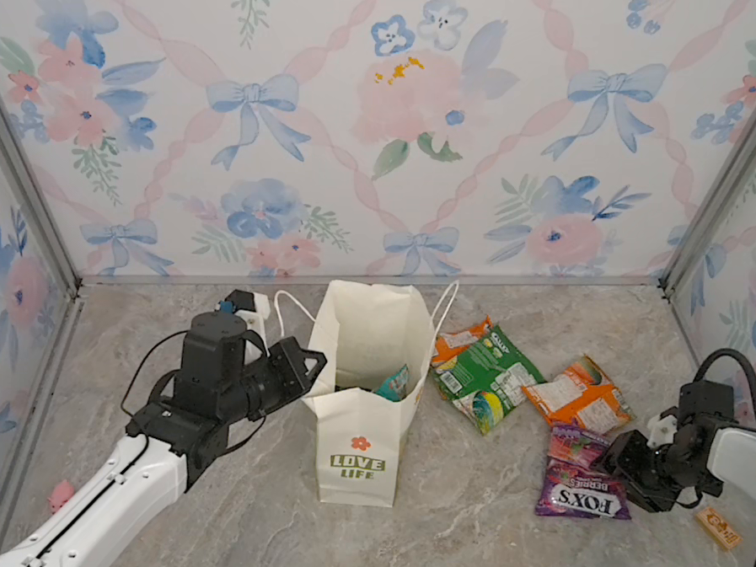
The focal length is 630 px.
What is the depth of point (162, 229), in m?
1.18
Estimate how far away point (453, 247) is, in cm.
122.7
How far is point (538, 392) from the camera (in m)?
1.03
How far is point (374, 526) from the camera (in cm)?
91.9
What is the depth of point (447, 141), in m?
1.05
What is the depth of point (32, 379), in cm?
114.9
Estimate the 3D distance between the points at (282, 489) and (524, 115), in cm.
70.3
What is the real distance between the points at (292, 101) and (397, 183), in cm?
23.1
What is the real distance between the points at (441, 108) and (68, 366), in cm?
77.1
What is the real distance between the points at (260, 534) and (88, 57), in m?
0.74
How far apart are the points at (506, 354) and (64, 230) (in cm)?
83.6
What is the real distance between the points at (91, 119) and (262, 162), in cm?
27.8
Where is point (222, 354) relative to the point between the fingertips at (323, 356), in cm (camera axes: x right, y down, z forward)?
-9.6, -0.6, -19.1
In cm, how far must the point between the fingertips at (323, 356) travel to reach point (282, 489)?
25.5
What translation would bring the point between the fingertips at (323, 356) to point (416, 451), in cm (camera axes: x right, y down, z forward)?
14.5, 15.3, 18.6
